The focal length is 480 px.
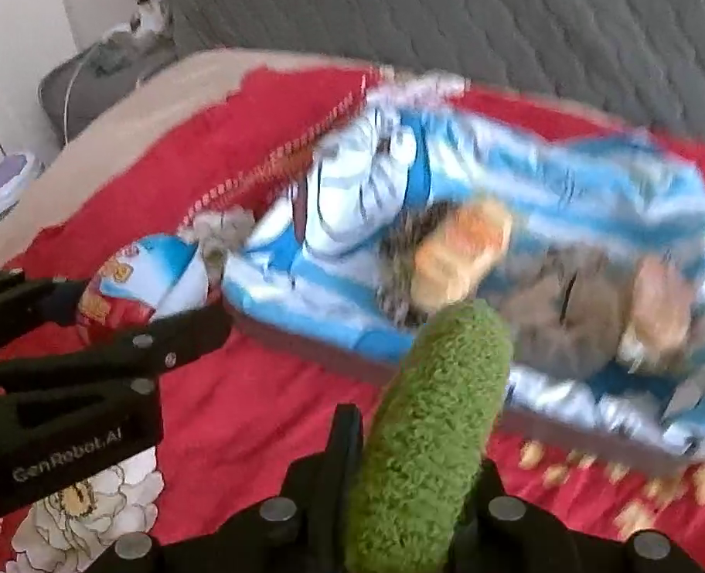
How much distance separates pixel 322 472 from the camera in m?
0.09

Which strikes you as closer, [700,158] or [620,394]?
[620,394]

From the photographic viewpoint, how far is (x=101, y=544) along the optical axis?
236mm

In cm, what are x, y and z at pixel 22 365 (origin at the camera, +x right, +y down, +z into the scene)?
(-9.4, 2.1, 11.0)

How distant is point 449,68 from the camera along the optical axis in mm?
576

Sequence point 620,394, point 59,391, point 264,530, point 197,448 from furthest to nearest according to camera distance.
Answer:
point 197,448, point 620,394, point 59,391, point 264,530

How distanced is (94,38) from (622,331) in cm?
160.4

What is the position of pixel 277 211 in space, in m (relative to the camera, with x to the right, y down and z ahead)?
(-0.055, -0.054, 0.337)

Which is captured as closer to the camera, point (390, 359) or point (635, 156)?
point (390, 359)

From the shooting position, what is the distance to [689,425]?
0.18 m

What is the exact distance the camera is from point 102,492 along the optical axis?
0.26m

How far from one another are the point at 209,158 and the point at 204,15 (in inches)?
16.38

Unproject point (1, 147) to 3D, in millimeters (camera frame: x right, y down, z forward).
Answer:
(-1112, -434, 1145)

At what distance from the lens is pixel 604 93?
49.1 cm

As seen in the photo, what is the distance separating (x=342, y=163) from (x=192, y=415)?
216 millimetres

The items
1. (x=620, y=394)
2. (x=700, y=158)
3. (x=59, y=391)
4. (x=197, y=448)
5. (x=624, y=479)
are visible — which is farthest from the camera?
(x=700, y=158)

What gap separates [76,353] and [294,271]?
22.6cm

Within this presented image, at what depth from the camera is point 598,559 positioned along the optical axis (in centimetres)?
6.2

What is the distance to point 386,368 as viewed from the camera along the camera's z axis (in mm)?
260

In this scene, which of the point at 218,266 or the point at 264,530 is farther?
the point at 218,266

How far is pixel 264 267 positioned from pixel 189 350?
0.501ft

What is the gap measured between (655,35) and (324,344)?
51.3 centimetres

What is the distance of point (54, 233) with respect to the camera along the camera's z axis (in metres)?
0.39
